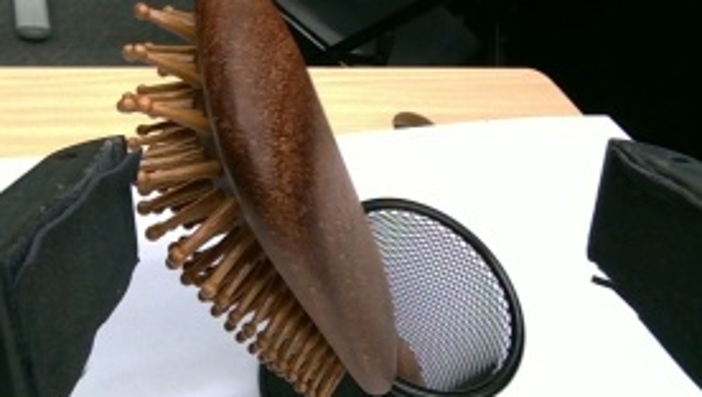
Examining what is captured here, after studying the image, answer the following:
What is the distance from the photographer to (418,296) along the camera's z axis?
11.15 inches

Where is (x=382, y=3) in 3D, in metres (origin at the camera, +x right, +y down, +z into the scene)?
(0.059, -0.366, 1.022)

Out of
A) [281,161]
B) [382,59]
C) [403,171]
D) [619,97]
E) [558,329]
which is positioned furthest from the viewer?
[619,97]

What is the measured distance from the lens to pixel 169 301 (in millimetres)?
281

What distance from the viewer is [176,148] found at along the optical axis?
0.10m

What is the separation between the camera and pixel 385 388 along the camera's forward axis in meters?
0.16

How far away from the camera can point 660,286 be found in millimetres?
88

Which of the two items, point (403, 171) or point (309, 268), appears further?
point (403, 171)

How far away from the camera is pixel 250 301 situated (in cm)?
11.7

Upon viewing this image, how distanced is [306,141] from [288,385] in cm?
17.7

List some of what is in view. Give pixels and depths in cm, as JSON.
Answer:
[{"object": "light cup", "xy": [426, 347], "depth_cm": 28.5}, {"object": "brush", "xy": [291, 166], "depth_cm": 9.1}]

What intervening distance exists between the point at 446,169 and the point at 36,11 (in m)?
1.20

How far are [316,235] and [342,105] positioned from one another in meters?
0.38

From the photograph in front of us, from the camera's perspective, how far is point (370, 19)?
97.2cm

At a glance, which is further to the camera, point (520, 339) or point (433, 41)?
point (433, 41)

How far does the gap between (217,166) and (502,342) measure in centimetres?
16.5

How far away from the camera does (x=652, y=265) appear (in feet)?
0.29

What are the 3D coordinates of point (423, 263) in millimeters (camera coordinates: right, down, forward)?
(35, 31, 270)
